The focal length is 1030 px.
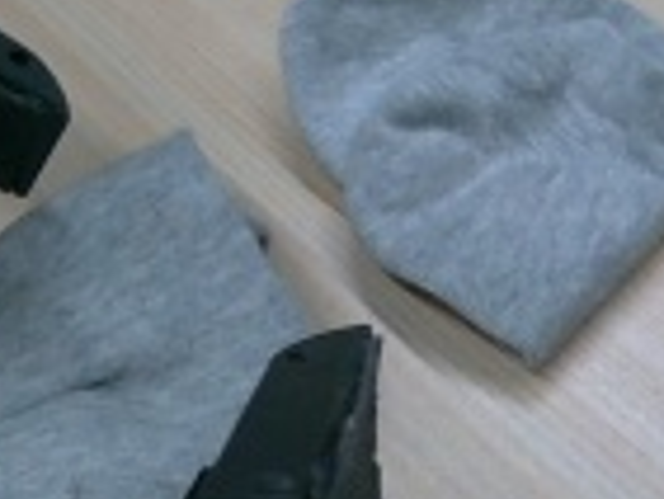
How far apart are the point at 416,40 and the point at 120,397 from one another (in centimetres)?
10.6

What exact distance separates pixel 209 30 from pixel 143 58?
1.7 cm

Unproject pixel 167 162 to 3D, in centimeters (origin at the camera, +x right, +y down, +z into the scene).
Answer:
(-2.6, -1.4, 17.6)

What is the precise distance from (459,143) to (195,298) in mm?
61

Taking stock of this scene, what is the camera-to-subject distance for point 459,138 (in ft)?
0.644

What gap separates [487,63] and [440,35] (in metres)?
0.029

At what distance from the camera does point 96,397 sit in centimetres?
16.7

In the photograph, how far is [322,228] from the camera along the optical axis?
206 mm

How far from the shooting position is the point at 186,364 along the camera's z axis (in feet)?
0.534

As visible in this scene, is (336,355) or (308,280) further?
(308,280)

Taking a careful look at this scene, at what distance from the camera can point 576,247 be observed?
0.576 ft

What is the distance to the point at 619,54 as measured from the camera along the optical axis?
198mm

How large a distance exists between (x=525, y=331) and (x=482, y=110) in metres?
0.049

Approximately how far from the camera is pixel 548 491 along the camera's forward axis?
160 mm

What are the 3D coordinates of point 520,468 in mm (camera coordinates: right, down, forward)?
(31, 36, 164)

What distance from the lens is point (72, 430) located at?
162 millimetres

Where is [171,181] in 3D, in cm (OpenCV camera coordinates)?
(-2.5, -1.1, 17.4)

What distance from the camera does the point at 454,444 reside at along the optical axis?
0.169 meters
